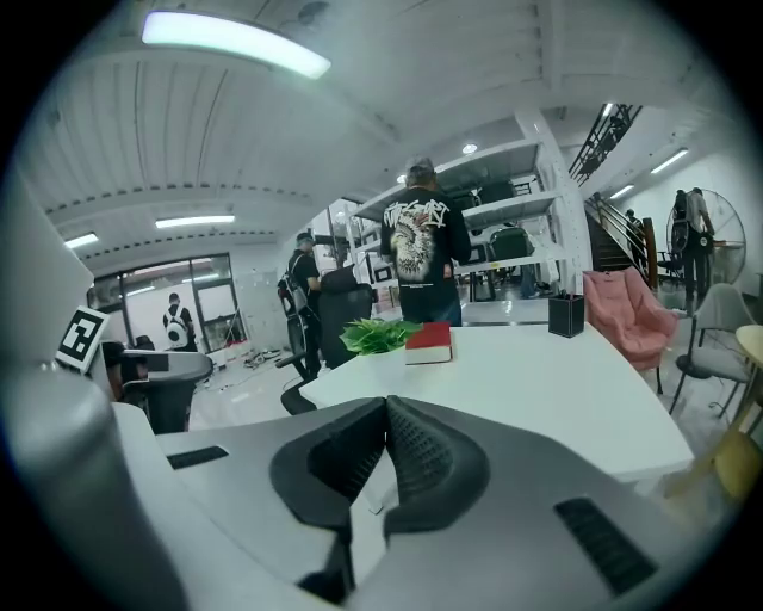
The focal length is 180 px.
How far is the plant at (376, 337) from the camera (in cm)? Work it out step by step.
Real size ≈ 16.2 cm
Opposite edges: (341, 335), (405, 339)
Size in pixels = √((405 - 341)² + (339 - 335)²) = 64 px
Distance = focal length · real size / size in pixels = 180 · 16.2 / 64 = 45.6 cm
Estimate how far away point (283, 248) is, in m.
4.303
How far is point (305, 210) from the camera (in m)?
3.258
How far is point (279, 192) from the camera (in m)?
2.469
